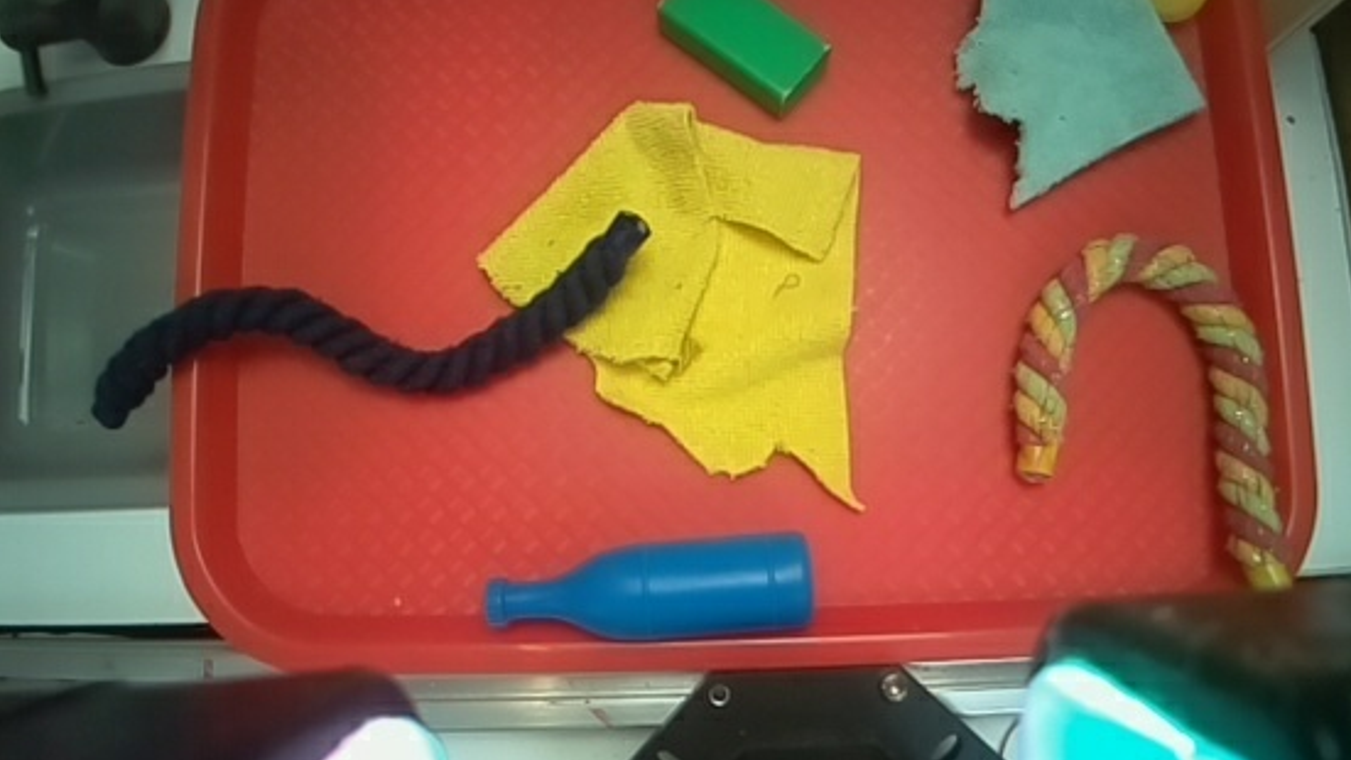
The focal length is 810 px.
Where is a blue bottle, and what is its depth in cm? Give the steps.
Pixel: (663, 587)
Opposite edges: (483, 605), (811, 581)
Size in the image = √((811 - 483)² + (605 - 581)²) = 329 px
Actual size ≈ 12.4 cm
Distance = focal length · actual size / size in the image = 810 · 12.4 / 329 = 30.5 cm
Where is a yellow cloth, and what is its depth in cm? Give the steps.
Pixel: (712, 290)
Opposite edges: (658, 425), (743, 135)
Size in the image = √((743 - 658)² + (425 - 135)²) = 302 px
Actual size ≈ 12.5 cm
Distance = focal length · actual size / size in the image = 810 · 12.5 / 302 = 33.5 cm
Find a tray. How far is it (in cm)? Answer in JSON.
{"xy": [369, 38], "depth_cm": 34.3}
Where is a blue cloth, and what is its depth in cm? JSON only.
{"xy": [1075, 60], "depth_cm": 33.1}
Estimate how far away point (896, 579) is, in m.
0.324
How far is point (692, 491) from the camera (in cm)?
32.6
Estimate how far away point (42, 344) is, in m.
0.336
